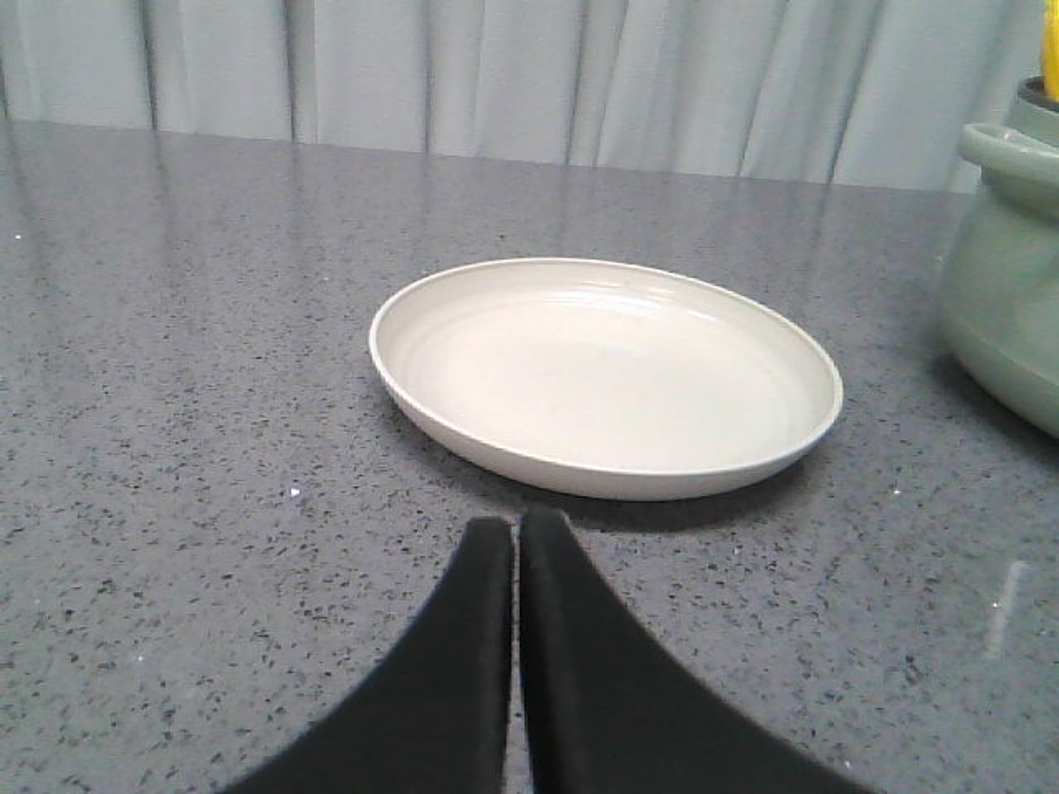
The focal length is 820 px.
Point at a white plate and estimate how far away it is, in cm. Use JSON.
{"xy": [604, 373], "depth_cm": 37.0}
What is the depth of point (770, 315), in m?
0.389
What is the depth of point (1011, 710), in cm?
22.7
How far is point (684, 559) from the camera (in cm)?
27.0
